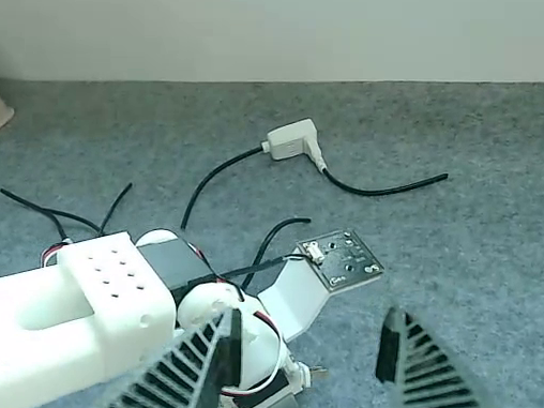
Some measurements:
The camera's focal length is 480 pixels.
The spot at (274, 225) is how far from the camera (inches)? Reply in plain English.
The estimated depth of the spot at (274, 225) from the camera is 17 in.

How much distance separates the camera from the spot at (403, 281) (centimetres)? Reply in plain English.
The estimated depth of the spot at (403, 281) from the camera is 38 cm.

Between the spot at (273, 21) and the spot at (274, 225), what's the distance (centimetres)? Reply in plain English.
distance from the spot at (273, 21) to the spot at (274, 225) is roughly 25 cm

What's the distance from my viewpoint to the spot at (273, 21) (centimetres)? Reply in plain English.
Measured from the camera, the spot at (273, 21) is 54 cm away.

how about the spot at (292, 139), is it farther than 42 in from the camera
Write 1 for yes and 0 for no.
0

